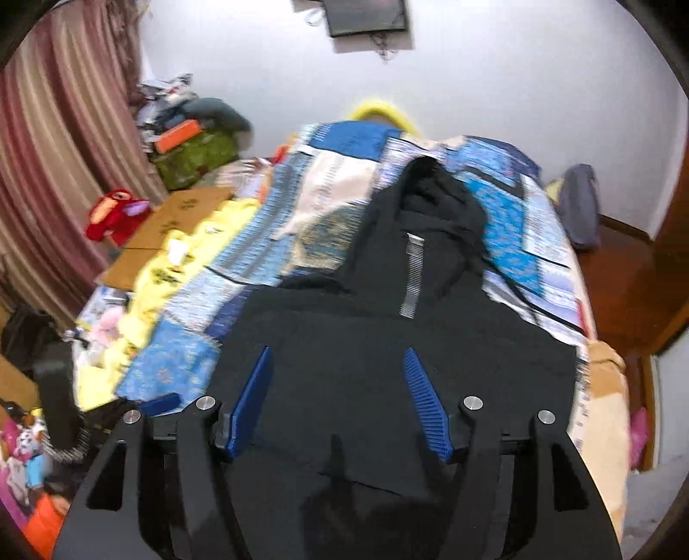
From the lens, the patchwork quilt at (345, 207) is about 50 cm away.
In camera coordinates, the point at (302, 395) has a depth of 26 cm.
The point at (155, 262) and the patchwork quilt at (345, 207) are 51 cm apart.
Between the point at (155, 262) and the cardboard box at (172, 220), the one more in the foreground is the point at (155, 262).
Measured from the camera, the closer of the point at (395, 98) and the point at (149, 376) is the point at (149, 376).
